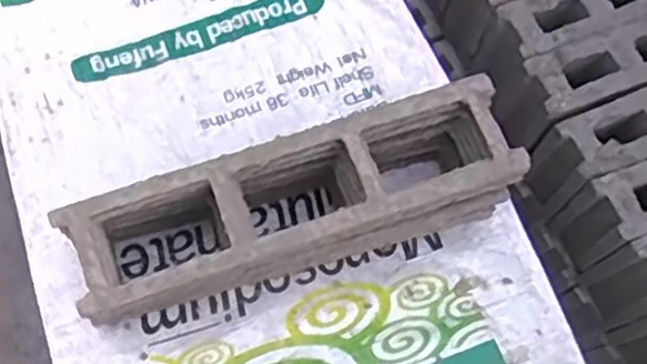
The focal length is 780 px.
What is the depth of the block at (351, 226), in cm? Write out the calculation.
Edge pixels: (77, 303), (529, 161)
Actual size: about 41.5 cm
Size in pixels = sqrt((529 - 77)^2 + (303 - 161)^2) = 474 px
Distance = focal length * actual size / size in pixels = 780 * 41.5 / 474 = 68.3 cm
